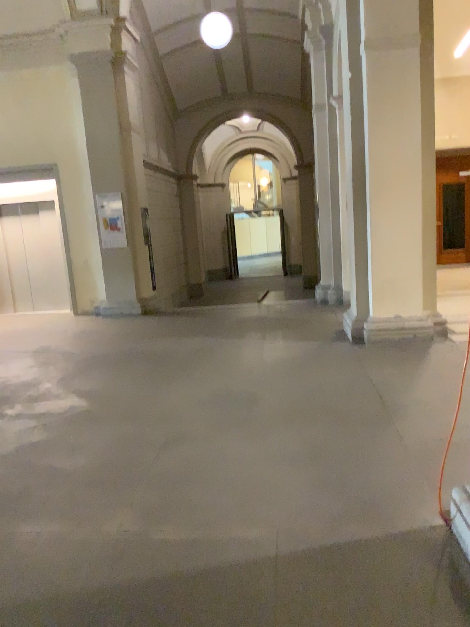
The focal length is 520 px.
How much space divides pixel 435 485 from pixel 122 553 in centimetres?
152

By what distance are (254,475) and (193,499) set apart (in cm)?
41

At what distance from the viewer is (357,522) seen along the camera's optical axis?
2.50 metres

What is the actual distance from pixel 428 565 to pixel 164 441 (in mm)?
1957

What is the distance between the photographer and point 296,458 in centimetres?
321

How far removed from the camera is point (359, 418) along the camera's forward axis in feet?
12.3

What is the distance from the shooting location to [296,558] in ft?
7.44

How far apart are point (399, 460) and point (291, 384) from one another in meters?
1.64

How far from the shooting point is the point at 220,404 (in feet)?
14.0

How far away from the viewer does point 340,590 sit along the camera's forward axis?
206 cm

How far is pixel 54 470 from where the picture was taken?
3281 mm

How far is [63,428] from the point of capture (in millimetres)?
3957

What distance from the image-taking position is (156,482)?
3.03 m

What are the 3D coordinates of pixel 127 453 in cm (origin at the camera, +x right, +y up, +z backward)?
(-71, -97, -346)

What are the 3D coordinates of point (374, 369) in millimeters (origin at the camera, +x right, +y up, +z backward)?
(1303, -586, -4816)

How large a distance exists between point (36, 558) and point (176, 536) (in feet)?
2.12

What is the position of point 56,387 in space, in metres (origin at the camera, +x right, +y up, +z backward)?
(-1.70, -0.77, -4.97)
